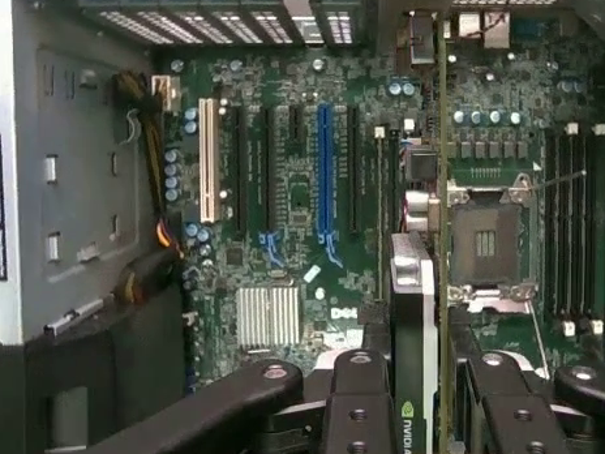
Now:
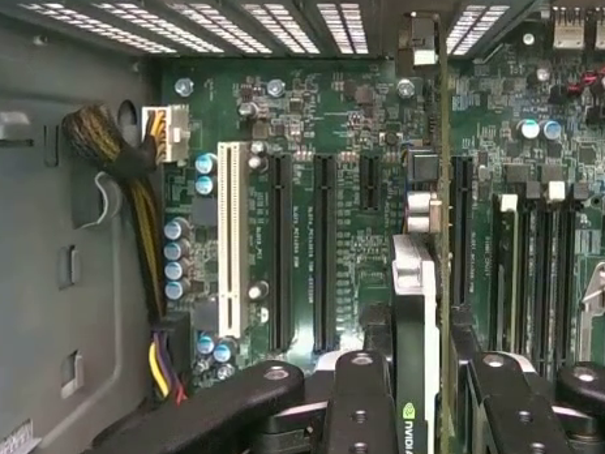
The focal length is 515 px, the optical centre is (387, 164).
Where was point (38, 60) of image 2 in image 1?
[100, 44]
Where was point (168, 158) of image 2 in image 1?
[168, 107]
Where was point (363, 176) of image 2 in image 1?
[291, 120]
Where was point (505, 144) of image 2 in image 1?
[381, 99]
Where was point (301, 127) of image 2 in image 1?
[252, 90]
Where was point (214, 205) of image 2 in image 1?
[197, 140]
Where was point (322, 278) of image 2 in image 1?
[266, 187]
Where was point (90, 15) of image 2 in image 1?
[131, 18]
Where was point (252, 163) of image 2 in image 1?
[221, 112]
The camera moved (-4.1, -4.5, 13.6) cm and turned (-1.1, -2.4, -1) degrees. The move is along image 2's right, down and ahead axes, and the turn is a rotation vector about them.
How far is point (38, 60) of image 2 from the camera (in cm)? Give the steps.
Match in image 1: (100, 44)
Lens distortion: small
Corrected for the turn = (100, 44) rotated by (1.1, 2.4, 1) degrees = (129, 32)
Disparity in x = 129 − 38 = 91 px
Pixels from centre = 129 − 387 = -258 px
Depth = (focal length × move right − pixels from centre × move ahead) / disparity = (515 × (-4.1) − (-258) × 13.6) / 91 = (-2111.5 − (-3508.8)) / 91 = 1397.3 / 91 = 15.4 cm
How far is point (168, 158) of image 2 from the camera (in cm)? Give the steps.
Match in image 1: (168, 107)
Lens distortion: small
Corrected for the turn = (168, 107) rotated by (1.1, 2.4, 1) degrees = (194, 94)
Disparity in y = 94 − 158 = -64 px
Pixels from centre = 94 − 164 = -70 px
Depth = (focal length × move down − pixels from centre × move ahead) / disparity = (515 × (-4.5) − (-70) × 13.6) / (-64) = (-2317.5 − (-952)) / (-64) = -1365.5 / (-64) = 21.3 cm
